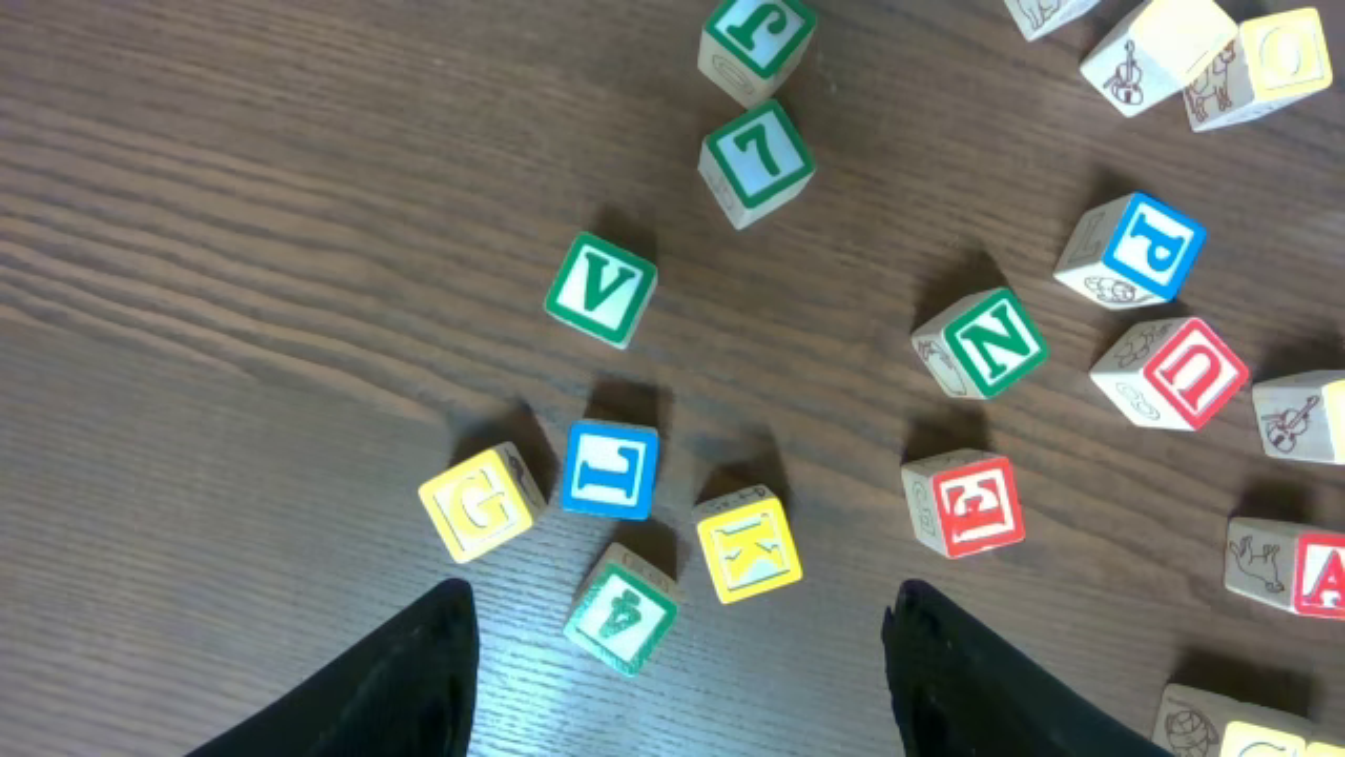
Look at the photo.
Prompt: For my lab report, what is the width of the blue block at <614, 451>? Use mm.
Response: 31 mm

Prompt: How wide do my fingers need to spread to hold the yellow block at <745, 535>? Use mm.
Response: 29 mm

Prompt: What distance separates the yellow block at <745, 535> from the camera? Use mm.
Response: 233 mm

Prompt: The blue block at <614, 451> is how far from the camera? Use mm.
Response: 232 mm

